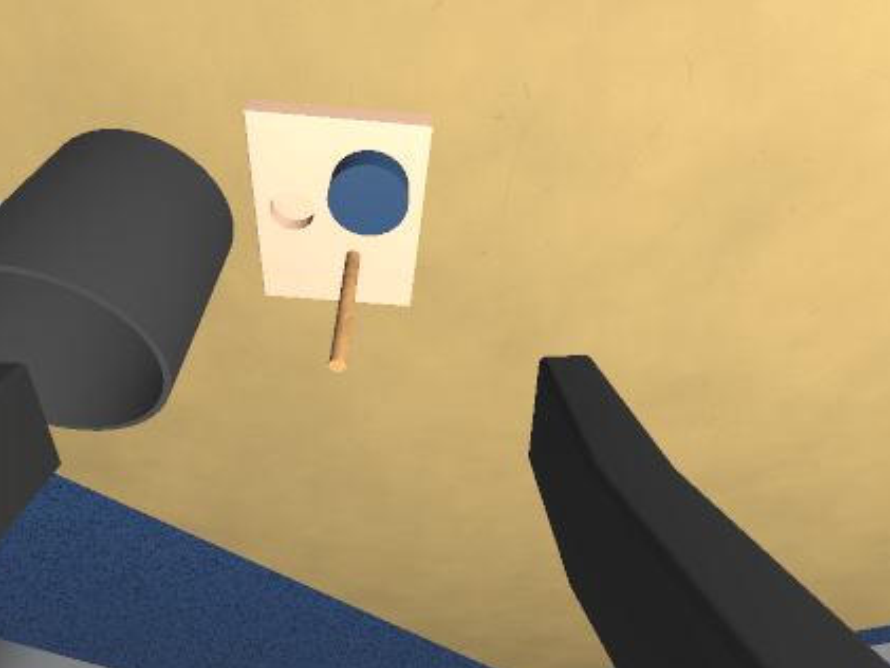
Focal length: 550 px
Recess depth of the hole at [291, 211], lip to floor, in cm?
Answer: 0.6
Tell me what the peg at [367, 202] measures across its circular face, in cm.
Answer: 2.6
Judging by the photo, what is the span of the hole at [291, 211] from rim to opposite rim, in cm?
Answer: 1.6
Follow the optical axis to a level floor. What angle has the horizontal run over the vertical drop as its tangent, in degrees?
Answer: 45
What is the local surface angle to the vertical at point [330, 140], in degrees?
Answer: 90
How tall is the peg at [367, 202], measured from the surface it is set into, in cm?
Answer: 1.0
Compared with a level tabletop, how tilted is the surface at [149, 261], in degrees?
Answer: 90
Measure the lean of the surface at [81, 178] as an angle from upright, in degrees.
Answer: 0
